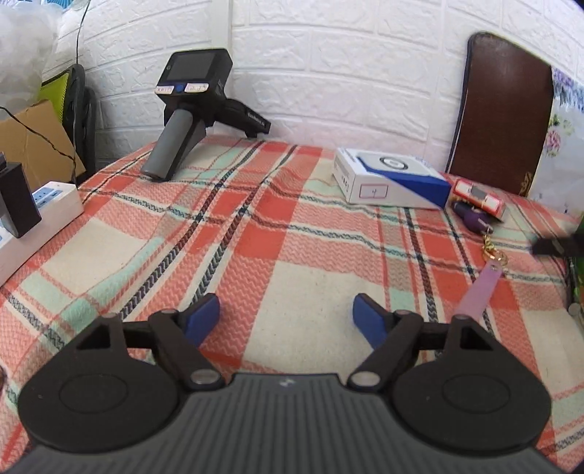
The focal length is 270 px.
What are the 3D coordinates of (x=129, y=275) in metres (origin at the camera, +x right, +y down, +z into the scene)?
(-0.107, 0.028, 0.165)

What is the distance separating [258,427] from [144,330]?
58 mm

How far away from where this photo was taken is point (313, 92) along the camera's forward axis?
1.193ft

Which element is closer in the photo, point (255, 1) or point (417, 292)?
point (417, 292)

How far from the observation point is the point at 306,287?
16.5cm

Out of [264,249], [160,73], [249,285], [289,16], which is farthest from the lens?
[160,73]

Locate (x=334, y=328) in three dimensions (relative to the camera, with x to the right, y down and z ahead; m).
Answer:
(0.027, 0.051, 0.141)

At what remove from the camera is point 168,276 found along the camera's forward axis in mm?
168

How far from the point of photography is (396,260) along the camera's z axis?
189mm

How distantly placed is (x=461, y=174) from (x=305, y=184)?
0.902 feet

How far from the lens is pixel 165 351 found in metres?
0.069

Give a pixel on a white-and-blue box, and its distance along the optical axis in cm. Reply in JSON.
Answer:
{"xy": [391, 178], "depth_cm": 23.3}

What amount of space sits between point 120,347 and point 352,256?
0.157 meters

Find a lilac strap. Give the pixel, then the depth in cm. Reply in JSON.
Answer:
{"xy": [478, 291], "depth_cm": 16.0}

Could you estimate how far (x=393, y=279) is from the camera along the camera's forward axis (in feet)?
0.568

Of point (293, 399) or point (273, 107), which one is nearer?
point (293, 399)

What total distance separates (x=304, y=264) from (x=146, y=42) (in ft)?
1.564

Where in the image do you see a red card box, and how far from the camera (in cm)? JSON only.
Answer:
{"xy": [478, 195], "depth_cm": 21.5}

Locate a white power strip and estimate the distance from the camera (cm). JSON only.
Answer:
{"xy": [56, 212], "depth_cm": 18.5}

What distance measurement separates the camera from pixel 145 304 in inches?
5.83

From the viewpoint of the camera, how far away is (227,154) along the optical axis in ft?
1.090
